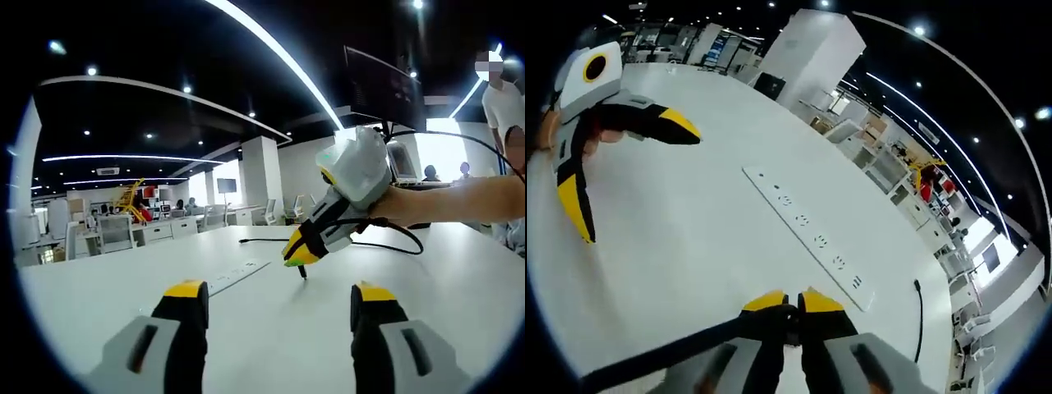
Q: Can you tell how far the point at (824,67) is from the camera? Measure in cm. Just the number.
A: 212.3
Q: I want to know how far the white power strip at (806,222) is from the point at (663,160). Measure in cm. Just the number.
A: 24.7
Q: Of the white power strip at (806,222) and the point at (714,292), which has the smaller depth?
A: point at (714,292)
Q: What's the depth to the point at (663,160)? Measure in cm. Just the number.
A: 20.0
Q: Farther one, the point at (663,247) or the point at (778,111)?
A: point at (778,111)
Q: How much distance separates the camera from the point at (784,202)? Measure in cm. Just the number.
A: 28.1
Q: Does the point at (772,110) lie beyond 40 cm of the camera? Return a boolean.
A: true
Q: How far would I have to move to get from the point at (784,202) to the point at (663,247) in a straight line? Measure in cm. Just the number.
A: 19.3
